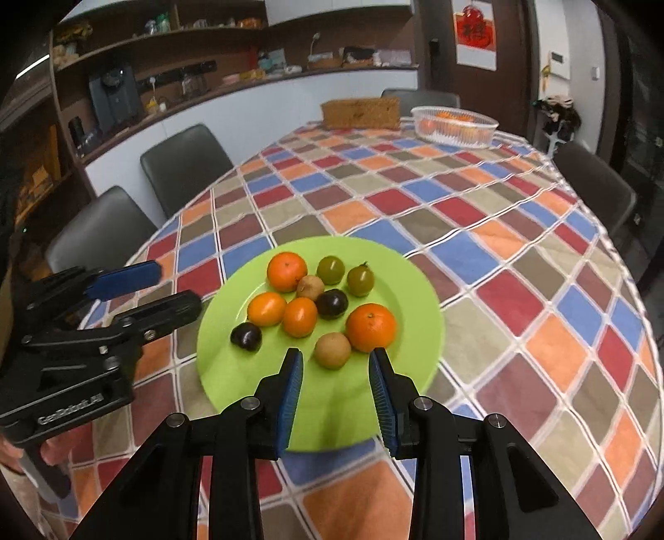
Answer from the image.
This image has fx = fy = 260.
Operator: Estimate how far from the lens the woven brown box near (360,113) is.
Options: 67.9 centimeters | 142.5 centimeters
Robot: 67.9 centimeters
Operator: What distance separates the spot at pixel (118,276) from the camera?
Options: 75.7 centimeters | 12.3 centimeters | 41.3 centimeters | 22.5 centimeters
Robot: 12.3 centimeters
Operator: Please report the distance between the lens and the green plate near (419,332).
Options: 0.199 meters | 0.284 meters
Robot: 0.199 meters
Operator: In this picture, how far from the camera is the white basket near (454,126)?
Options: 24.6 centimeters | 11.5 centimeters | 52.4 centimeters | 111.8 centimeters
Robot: 52.4 centimeters
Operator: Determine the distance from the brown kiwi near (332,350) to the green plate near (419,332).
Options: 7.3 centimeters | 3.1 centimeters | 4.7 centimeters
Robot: 7.3 centimeters
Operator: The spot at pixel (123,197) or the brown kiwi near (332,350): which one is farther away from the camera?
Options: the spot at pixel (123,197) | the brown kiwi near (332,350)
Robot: the spot at pixel (123,197)
